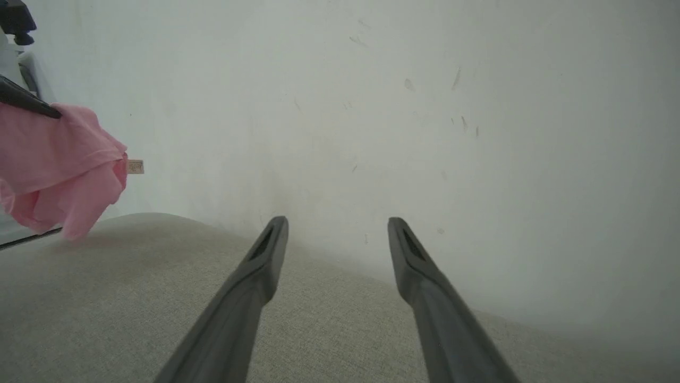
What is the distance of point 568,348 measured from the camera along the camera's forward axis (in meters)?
0.246

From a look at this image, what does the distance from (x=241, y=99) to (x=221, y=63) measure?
0.086 meters

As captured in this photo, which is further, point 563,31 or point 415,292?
point 563,31

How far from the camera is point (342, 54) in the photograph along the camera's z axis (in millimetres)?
406

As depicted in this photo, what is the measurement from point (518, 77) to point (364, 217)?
0.296m

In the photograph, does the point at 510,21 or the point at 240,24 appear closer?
the point at 510,21

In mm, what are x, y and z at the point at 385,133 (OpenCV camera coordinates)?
(74, -88, 405)

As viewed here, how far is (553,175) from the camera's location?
1.031ft

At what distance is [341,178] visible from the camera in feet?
1.531

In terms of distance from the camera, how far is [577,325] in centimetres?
34.0

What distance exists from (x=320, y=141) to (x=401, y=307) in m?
0.296

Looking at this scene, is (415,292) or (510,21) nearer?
(415,292)

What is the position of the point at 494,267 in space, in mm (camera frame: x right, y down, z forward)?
(227, 112, 377)

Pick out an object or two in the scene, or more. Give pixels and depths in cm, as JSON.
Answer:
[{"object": "garment", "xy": [58, 164], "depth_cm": 35.5}, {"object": "pale wall", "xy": [372, 106], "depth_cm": 40.4}]

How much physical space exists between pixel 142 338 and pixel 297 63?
42.8 cm

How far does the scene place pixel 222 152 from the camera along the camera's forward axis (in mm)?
607

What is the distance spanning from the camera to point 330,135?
0.455 meters

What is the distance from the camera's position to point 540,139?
311mm
